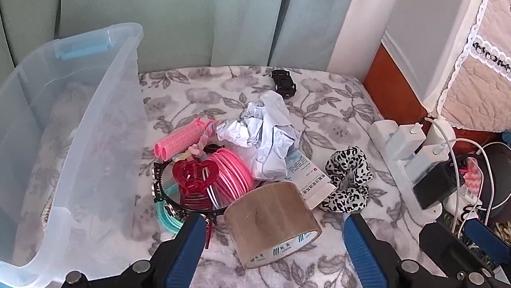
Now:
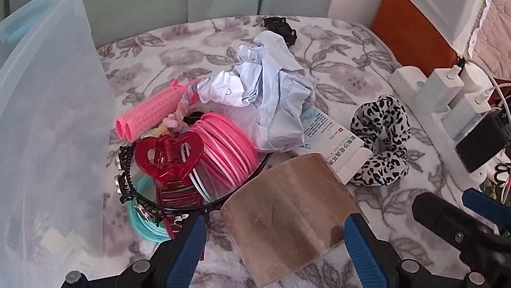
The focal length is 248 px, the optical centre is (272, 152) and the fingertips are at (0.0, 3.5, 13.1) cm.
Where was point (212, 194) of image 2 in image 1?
[220, 204]
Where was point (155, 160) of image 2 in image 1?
[184, 176]
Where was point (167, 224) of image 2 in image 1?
[185, 221]
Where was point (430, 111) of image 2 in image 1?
[395, 158]
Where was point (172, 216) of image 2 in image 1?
[190, 215]
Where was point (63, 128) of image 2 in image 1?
[102, 139]
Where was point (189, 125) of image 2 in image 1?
[207, 154]
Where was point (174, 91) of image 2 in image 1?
[198, 127]
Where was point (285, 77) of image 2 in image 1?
[277, 131]
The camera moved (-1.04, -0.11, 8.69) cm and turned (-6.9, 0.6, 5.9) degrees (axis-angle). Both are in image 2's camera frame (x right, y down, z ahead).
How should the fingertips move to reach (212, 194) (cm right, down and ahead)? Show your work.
Same point in image 1: (220, 204)
Lens distortion: small
Corrected for the turn = (220, 204) rotated by (6.9, -0.6, -5.9) degrees = (222, 179)
Parallax in y = 179 - 194 = -15 px
Pixels from centre = 179 - 152 = 27 px
Depth = (focal length * move down - pixels from centre * move ahead) / parallax = (248 * (-0.11) - 27 * 8.69) / (-15) = (-27.28 - 234.63) / (-15) = -261.91 / (-15) = 17.5 cm
Right of the camera ≈ -4.4 cm
Down from the camera ≈ 3.1 cm
From the fingertips = (right, down, depth) - fingertips = (-4.4, 3.1, 17.5) - (0.0, 3.5, 13.1) = (-4.4, -0.4, 4.4) cm
Is that point where the fingertips would close? no
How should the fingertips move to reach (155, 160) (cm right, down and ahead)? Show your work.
Same point in image 1: (184, 176)
Lens distortion: too large to triangulate
Estimated depth ≈ 15.0 cm
Right of the camera ≈ -7.7 cm
Down from the camera ≈ 0.5 cm
From the fingertips = (right, down, depth) - fingertips = (-7.7, 0.5, 15.0) - (0.0, 3.5, 13.1) = (-7.7, -3.0, 1.9) cm
Is that point where the fingertips would close? no
